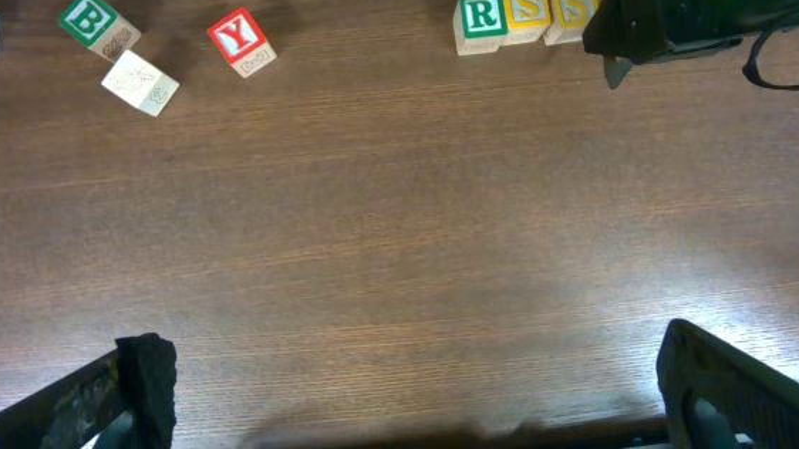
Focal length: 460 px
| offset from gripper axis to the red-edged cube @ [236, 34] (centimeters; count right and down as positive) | -11, -3 |
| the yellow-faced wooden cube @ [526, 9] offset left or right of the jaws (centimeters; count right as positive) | 8 |
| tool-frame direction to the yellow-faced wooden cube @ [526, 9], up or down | up |
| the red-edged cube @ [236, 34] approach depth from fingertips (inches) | 10 |
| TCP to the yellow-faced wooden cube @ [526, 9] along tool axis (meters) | 0.27 |
